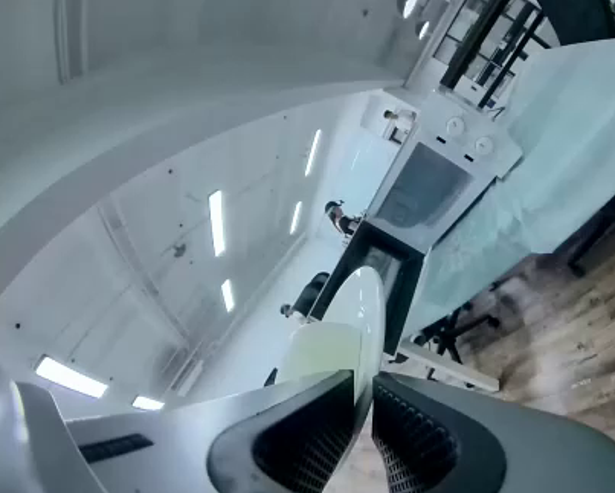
I'm trying to tell which is farther from the camera, the point at pixel (434, 190) or the point at (516, 215). the point at pixel (434, 190)
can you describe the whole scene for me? it's a tilted wide-angle view of a bright indoor space with white walls, long ceiling lights and a wood-look floor. a gripper with dark textured pads is at the bottom, holding or lined up with a pale rounded object, and past it there's a white appliance with two knobs and a dark window beside a pale teal surface. a few people are in the background.
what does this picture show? a gripper's view of a pale rounded object between its dark pads, with a white two-knob appliance and some people in a bright room behind it.
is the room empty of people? no, there are a few people in the background.
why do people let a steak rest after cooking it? resting helps the meat hold on to more of its juices when you cut it.
Is the point at (429, 215) nearer the camera than the tabletop at pixel (571, 142), or is it the reverse? the tabletop at pixel (571, 142)
90 centimetres: is the point at (482, 241) farther than that from the camera? Write 1 for yes and 0 for no. 0
